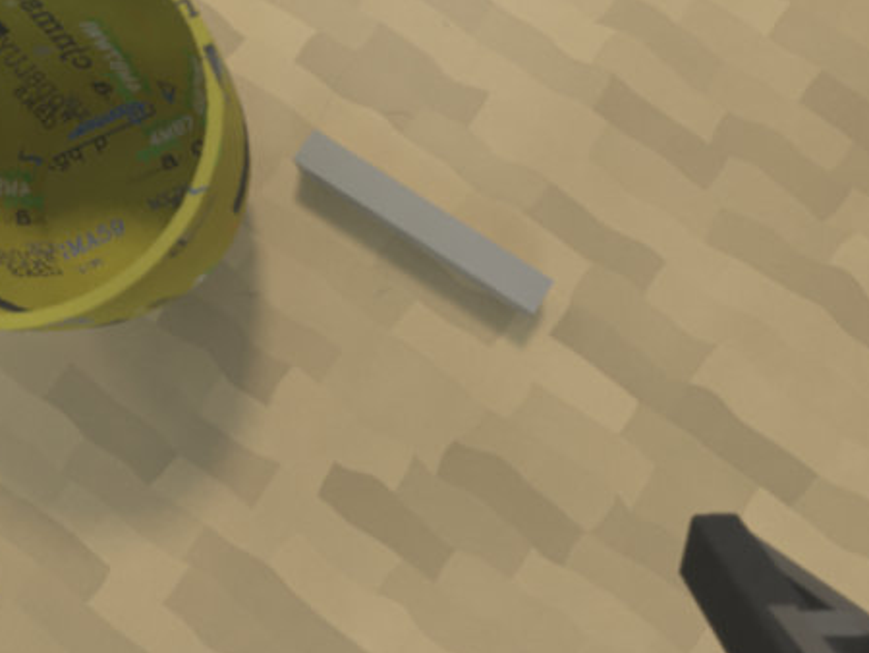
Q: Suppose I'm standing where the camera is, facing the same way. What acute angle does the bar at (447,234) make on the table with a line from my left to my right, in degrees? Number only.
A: 33
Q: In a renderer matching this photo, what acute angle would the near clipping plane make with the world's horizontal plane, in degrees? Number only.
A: 4
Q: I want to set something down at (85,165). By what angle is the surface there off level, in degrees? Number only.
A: 0
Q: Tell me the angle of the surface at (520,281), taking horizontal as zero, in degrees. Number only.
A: 0
